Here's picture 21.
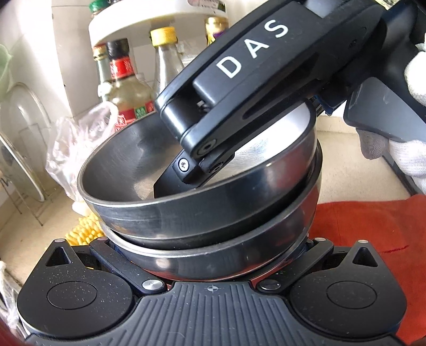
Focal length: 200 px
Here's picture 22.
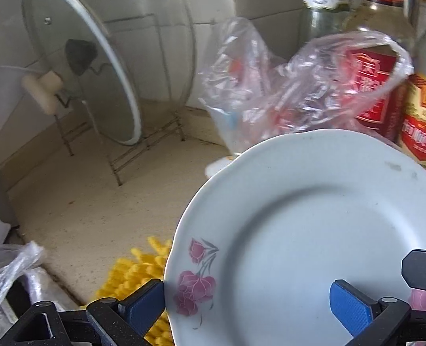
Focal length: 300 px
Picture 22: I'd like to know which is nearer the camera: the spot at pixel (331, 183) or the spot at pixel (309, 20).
the spot at pixel (331, 183)
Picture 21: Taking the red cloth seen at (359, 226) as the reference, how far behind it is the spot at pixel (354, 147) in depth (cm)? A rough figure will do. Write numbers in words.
eighteen centimetres
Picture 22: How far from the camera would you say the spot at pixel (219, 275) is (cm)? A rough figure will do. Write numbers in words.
fourteen centimetres
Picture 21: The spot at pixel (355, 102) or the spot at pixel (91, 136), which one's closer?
the spot at pixel (355, 102)
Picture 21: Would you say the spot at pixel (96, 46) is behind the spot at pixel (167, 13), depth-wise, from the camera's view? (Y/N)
Y
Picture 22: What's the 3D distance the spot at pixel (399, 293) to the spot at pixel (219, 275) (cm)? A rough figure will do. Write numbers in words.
ten centimetres
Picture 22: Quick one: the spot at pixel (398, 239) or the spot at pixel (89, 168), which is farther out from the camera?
the spot at pixel (89, 168)
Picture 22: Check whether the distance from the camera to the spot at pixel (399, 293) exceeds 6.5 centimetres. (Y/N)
Y
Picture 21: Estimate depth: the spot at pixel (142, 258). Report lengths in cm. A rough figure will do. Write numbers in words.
seven centimetres
